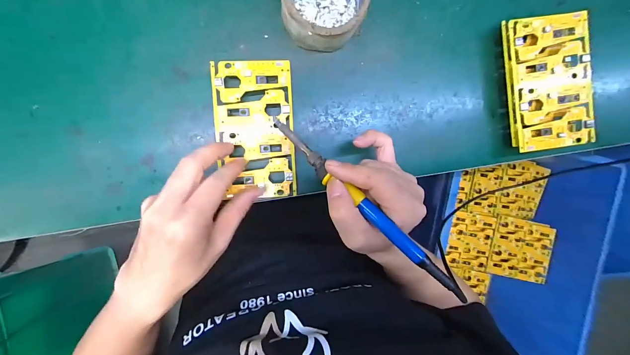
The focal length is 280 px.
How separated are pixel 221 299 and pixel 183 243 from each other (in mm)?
169

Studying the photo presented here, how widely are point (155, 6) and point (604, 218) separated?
99.6 centimetres

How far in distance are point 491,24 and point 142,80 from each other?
0.40 m

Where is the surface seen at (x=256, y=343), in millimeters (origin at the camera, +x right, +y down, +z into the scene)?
(-51, 145, 247)

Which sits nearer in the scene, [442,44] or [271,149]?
[271,149]

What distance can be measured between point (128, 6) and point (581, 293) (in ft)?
3.76

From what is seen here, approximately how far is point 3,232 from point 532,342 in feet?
3.60

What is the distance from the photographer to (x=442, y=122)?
13.16 inches

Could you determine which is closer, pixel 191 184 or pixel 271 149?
pixel 191 184

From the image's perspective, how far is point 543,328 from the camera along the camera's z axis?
746 millimetres

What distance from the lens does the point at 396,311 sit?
312 mm

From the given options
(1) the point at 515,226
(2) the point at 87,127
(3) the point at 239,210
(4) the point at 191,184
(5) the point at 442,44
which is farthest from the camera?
(1) the point at 515,226

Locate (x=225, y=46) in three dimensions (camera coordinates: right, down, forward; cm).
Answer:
(-9.5, -13.8, 29.8)

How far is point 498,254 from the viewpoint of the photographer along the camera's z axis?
0.69m

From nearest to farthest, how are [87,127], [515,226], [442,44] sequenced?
[87,127] → [442,44] → [515,226]

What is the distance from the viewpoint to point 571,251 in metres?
0.81

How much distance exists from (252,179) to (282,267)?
0.14 meters

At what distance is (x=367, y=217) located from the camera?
0.798 ft

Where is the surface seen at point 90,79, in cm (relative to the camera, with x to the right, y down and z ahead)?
(-23.1, -10.1, 29.0)

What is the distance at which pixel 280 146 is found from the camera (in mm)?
298

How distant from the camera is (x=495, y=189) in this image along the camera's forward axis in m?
0.70

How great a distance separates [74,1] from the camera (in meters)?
0.28

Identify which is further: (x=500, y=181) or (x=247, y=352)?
(x=500, y=181)
